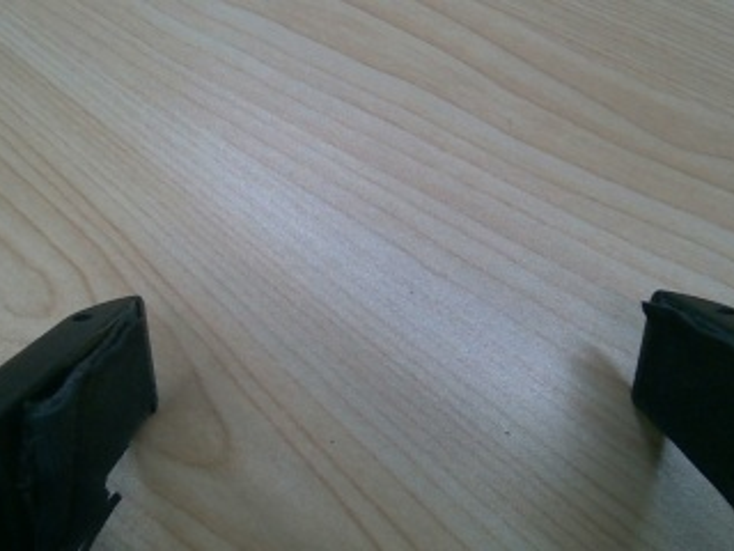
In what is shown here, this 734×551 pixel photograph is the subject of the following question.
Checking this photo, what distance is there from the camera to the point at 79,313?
0.08 m

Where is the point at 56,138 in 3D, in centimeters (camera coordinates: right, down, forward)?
(-7.9, -3.5, 12.4)

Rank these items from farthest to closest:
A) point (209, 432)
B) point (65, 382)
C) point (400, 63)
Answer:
1. point (400, 63)
2. point (209, 432)
3. point (65, 382)

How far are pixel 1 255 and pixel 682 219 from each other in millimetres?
156

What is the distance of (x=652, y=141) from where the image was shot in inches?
5.01

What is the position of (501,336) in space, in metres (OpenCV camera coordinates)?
(0.027, 0.012, 0.104)

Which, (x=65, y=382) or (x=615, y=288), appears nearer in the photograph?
(x=65, y=382)

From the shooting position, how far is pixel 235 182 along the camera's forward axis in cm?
11.9

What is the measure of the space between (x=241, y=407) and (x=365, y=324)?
30mm

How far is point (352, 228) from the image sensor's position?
11.4 cm

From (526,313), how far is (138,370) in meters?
0.07

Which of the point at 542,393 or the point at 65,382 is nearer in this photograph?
the point at 65,382

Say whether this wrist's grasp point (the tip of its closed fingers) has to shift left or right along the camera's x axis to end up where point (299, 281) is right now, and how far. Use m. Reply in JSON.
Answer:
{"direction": "left", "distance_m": 0.020}

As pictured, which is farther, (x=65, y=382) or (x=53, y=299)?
(x=53, y=299)

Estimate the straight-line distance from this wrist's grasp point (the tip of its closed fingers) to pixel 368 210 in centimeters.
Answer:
2.2

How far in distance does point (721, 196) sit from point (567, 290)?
0.157 feet

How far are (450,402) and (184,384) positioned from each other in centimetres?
5.2

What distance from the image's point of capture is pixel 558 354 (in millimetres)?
102

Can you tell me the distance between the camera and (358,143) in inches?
4.92

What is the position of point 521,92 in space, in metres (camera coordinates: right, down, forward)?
(0.041, -0.049, 0.134)

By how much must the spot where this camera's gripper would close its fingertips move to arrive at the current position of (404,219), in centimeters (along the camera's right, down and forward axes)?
(0.4, -1.9, 0.3)

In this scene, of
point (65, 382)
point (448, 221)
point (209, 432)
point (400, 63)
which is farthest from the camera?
point (400, 63)

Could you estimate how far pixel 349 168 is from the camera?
0.398 feet

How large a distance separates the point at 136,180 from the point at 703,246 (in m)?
0.13

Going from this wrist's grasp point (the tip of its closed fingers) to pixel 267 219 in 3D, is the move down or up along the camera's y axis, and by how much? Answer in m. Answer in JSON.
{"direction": "up", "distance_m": 0.019}

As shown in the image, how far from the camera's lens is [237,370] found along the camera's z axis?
0.10m

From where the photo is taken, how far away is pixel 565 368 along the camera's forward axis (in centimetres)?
10.1
